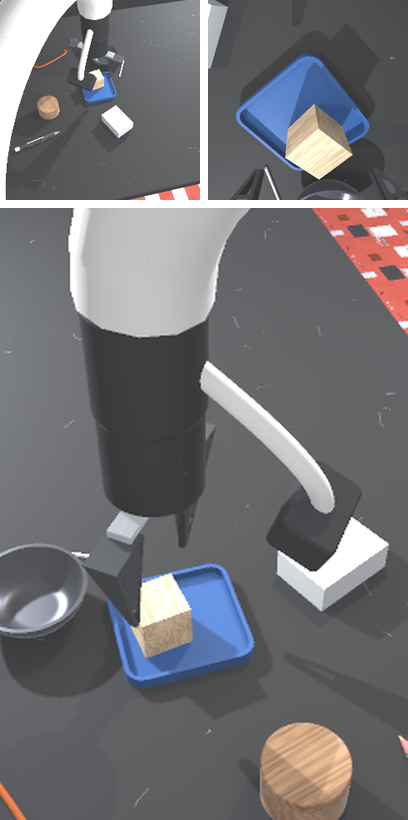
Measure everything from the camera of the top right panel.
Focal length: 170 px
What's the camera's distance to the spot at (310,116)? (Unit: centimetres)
14.6 cm
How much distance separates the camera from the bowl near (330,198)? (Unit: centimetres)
21.8 cm
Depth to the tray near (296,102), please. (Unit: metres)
0.155 m
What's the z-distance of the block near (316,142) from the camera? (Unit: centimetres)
12.9 cm
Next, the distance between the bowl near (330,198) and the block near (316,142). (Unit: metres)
0.129 m
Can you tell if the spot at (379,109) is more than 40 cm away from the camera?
nope
